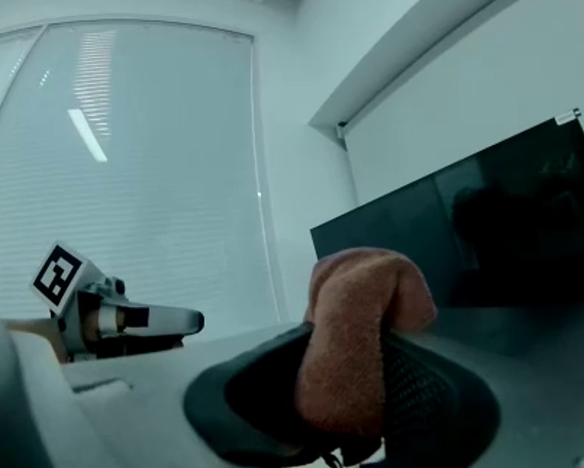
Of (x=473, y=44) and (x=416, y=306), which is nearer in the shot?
(x=416, y=306)

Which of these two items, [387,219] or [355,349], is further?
[387,219]

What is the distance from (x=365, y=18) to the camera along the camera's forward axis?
0.564 meters

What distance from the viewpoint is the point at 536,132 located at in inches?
5.05

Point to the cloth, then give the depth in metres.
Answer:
(358, 294), 0.094 metres

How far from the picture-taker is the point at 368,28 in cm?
55.6

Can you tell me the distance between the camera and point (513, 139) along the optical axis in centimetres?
15.6

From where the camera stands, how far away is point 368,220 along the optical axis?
41.4 centimetres

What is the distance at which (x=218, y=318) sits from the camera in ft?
2.405

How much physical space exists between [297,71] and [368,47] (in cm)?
58.3

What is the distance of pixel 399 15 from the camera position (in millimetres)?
430

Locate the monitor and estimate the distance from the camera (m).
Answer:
(487,229), 0.207 m

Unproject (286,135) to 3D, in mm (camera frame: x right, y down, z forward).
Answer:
(-39, -442, 938)

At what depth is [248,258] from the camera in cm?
81.0

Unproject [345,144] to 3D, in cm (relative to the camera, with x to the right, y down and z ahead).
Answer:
(26.5, -46.7, 104.5)

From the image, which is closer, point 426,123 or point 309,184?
point 426,123

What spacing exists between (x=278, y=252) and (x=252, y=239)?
0.354ft

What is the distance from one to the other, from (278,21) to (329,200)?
4.208 ft

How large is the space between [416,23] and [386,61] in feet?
0.597
